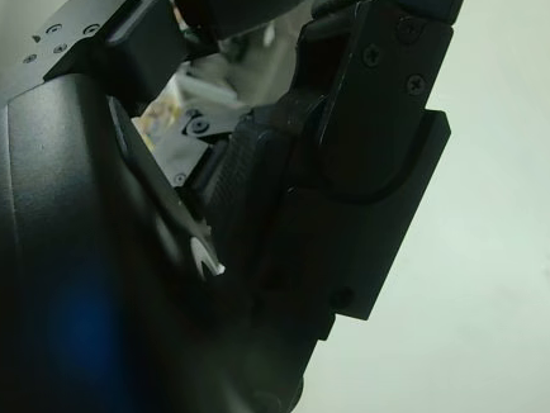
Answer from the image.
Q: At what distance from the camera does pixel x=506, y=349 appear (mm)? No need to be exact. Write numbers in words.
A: Two hundred thirty-one millimetres
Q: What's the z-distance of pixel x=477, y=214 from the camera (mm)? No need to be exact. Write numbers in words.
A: Two hundred sixty-five millimetres
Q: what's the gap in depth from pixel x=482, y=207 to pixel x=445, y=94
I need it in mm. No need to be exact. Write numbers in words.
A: Forty-nine millimetres
